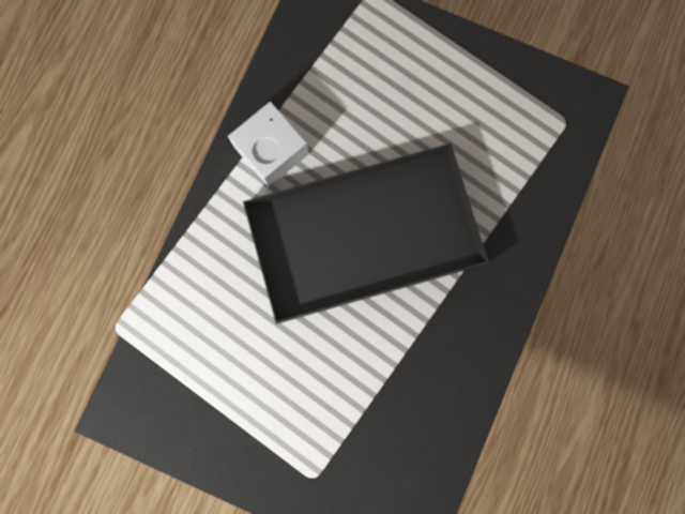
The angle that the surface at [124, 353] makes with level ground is 0 degrees.
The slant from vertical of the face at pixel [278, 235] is 90 degrees.
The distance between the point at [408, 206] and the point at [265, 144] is 9.1 inches.
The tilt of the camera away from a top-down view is 7 degrees.
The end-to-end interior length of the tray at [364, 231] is 12.3 inches.
